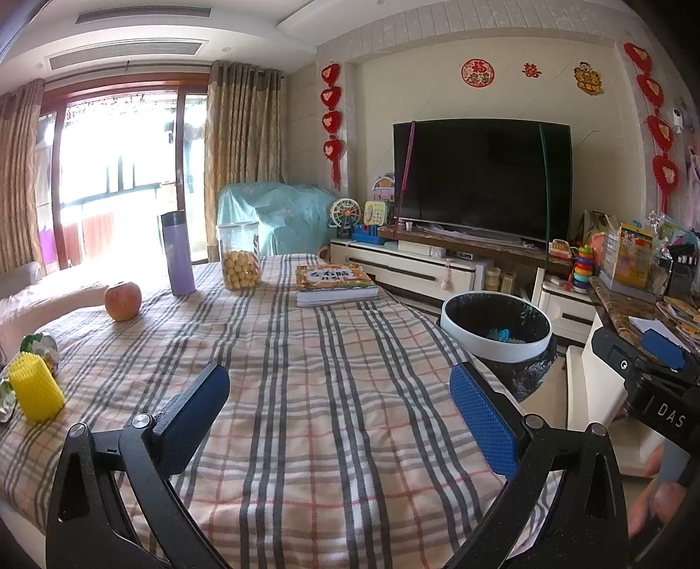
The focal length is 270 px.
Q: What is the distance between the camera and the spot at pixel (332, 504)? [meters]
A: I'd estimate 0.155 m.
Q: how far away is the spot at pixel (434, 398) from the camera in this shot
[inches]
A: That's 10.3 in.
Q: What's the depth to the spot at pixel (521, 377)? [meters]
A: The camera is 0.291 m from the spot at pixel (521, 377).
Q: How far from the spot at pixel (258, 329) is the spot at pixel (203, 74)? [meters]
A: Approximately 2.909 m.
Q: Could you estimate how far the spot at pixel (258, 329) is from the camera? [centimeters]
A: Approximately 41.1 cm.
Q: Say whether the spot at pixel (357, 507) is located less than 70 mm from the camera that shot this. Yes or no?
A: No
